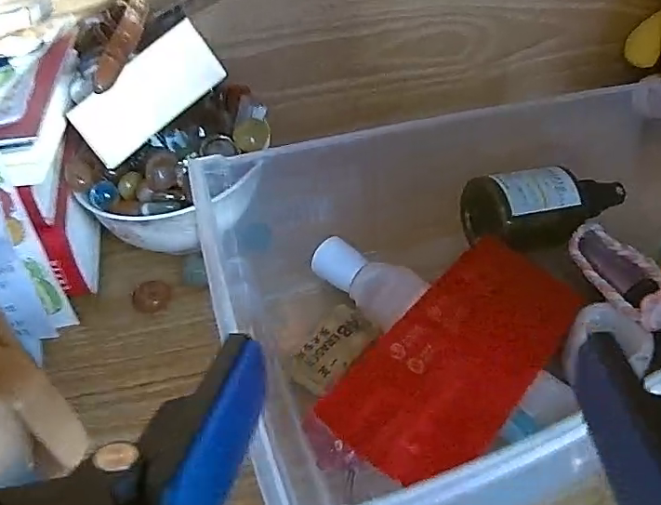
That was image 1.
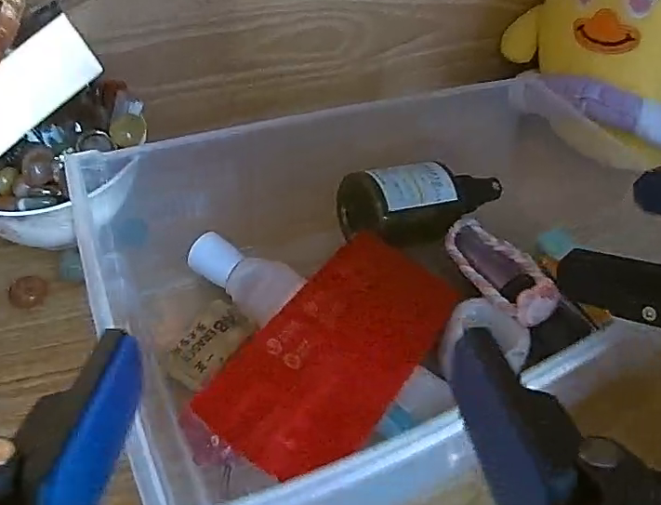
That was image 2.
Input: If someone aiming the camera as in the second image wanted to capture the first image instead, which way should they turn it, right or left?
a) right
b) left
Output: b)
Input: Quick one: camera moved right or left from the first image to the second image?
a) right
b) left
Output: a)
